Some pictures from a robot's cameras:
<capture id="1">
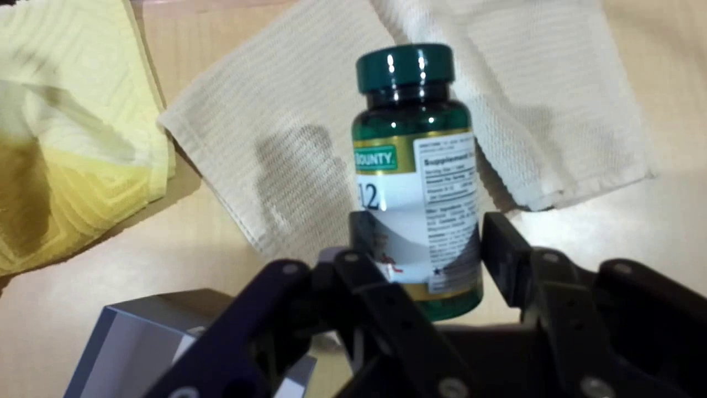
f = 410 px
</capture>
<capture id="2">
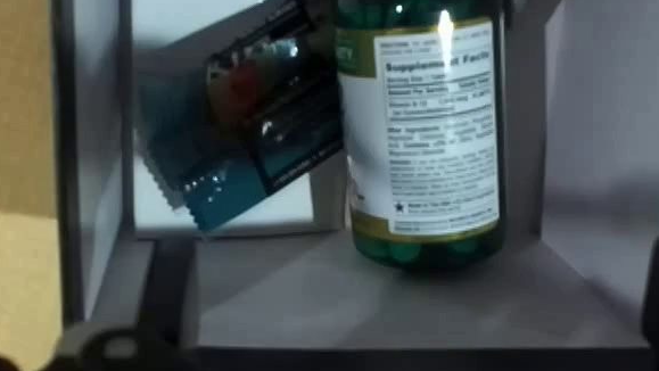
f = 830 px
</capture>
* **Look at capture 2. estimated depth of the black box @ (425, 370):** 20.1 cm
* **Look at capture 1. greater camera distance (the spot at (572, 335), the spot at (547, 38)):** the spot at (547, 38)
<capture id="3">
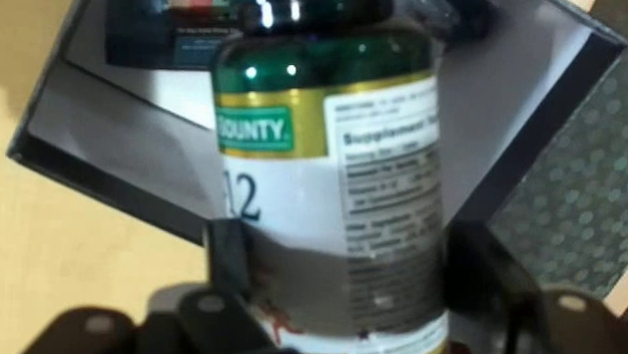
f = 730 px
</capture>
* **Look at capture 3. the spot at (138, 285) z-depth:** 38.3 cm
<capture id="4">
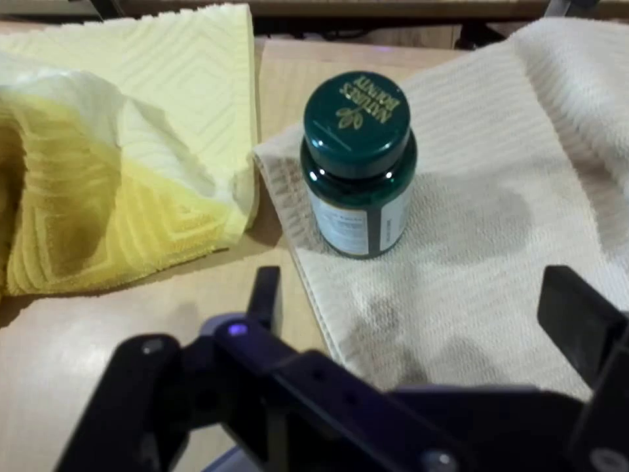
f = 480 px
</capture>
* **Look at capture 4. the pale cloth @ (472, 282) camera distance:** 25.8 cm
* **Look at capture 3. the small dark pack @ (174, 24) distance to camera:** 30.8 cm
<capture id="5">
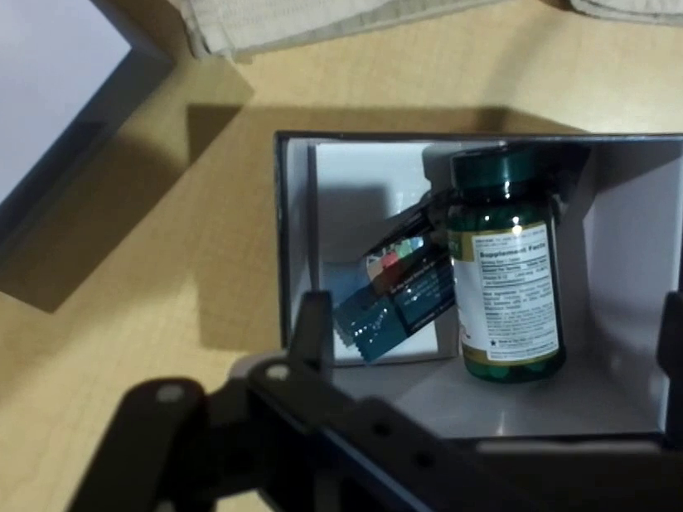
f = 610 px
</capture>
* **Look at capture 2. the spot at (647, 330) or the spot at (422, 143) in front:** the spot at (647, 330)
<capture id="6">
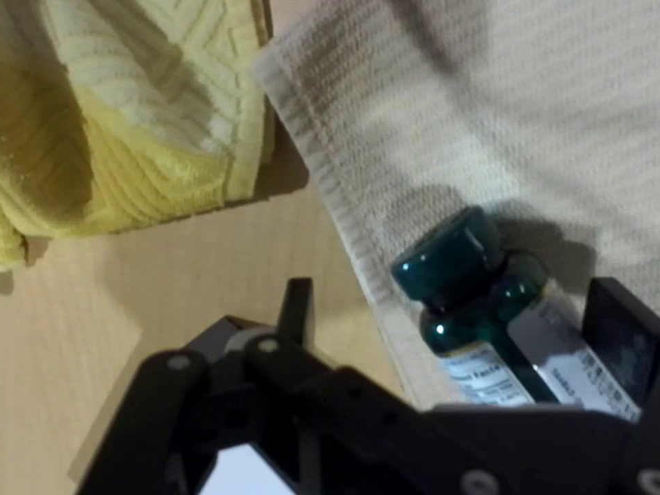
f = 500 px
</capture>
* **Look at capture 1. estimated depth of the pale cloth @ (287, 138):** 29.1 cm
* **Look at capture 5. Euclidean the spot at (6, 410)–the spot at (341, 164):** 23.1 cm
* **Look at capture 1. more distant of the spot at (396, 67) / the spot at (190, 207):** the spot at (190, 207)
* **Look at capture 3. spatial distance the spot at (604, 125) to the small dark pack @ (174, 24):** 64.4 cm
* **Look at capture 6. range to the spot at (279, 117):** 19.6 cm
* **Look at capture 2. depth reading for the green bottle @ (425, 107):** 24.7 cm
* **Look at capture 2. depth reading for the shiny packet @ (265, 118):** 26.7 cm
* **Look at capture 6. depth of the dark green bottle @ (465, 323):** 16.4 cm
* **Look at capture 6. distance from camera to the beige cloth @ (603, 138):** 17.1 cm
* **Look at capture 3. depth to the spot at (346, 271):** 15.3 cm
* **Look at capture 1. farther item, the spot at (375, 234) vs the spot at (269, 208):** the spot at (269, 208)
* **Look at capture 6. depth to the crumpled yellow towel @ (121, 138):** 20.1 cm
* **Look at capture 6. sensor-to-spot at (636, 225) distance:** 17.5 cm
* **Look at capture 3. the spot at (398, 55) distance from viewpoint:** 15.0 cm
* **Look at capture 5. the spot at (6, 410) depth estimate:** 35.2 cm
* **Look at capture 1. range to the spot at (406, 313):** 9.3 cm
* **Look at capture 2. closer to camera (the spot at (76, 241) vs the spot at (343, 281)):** the spot at (76, 241)
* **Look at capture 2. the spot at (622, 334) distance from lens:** 23.1 cm
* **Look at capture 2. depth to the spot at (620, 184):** 25.5 cm
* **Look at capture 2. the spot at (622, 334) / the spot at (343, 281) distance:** 7.9 cm
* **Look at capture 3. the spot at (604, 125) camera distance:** 83.7 cm
